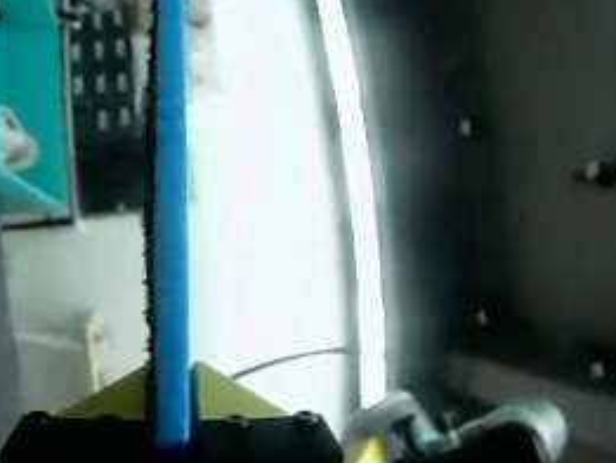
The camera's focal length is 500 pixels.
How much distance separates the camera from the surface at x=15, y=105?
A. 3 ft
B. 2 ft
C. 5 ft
B
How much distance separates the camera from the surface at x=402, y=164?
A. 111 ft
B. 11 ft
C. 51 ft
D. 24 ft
B
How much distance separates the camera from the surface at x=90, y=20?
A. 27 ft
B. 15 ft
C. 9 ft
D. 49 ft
C
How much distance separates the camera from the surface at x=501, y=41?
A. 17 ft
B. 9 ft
B
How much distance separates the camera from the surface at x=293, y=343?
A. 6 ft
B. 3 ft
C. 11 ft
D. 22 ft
C
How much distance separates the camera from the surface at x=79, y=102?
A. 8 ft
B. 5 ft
A
